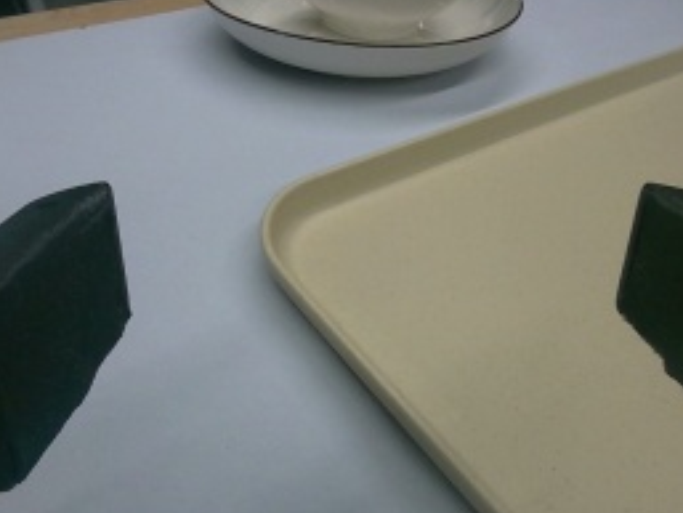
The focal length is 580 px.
In camera coordinates, the spot at pixel (309, 376) has a depth of 15.9 centimeters.
The depth at the spot at pixel (203, 11) is 37.6 centimeters.
Between the spot at pixel (245, 453) and the spot at pixel (203, 11), the distance is 32.4 centimeters.
The spot at pixel (75, 11) appears at a camera distance of 41.9 centimeters.
From the viewpoint of this photo, the spot at pixel (641, 415) is 15.2 centimeters away.
The camera is separated from the spot at pixel (524, 469) by 13.9 centimeters.
The actual distance between the spot at pixel (309, 376) and the spot at pixel (524, 469) is close to 5.9 centimeters.
